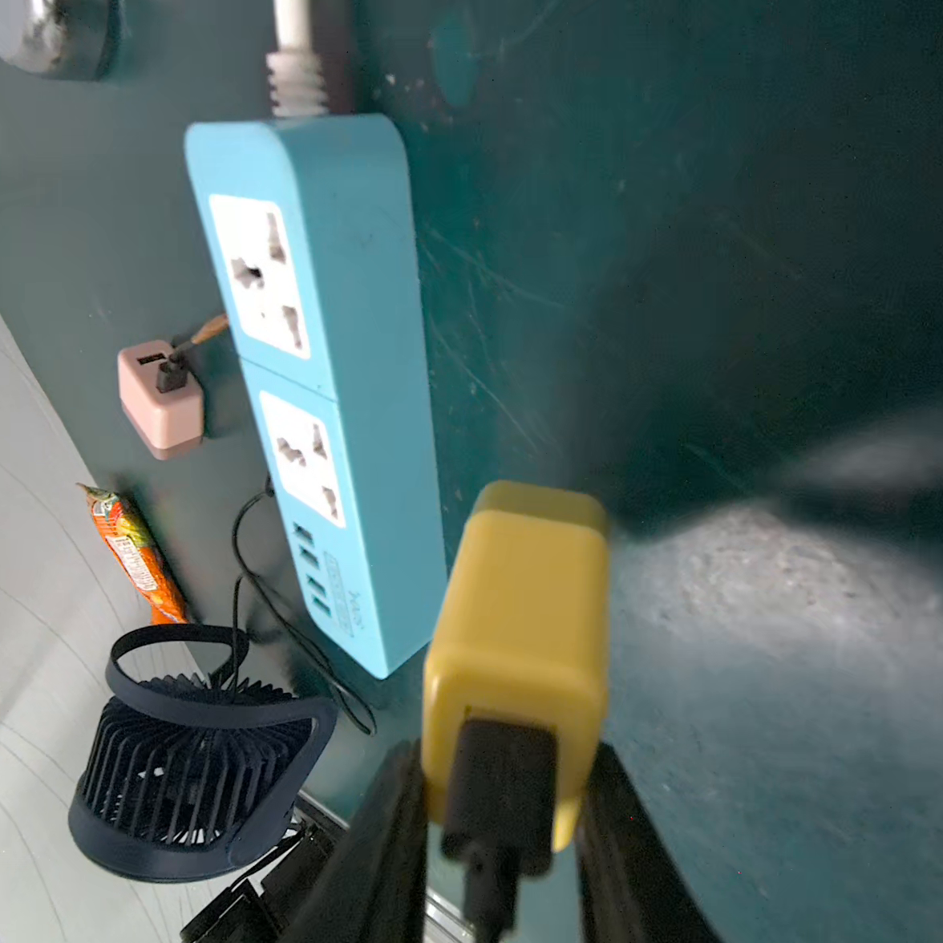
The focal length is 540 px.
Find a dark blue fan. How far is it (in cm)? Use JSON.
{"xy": [193, 766], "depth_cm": 32.8}
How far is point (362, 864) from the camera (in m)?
0.061
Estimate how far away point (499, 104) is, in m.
0.112
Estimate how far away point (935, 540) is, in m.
0.090
